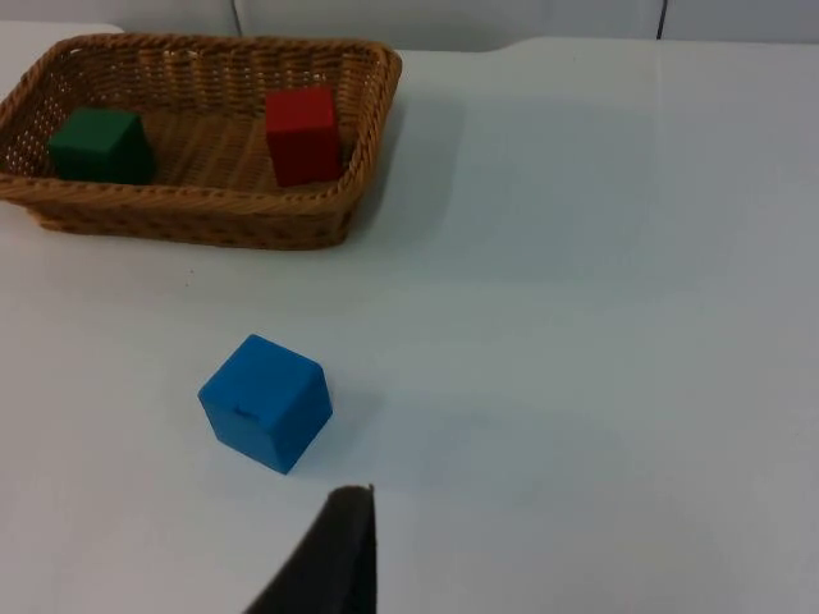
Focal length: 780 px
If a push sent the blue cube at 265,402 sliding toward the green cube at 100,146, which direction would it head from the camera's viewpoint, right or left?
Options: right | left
left
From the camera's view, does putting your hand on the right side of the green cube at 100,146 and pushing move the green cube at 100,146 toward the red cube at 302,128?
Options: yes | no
no
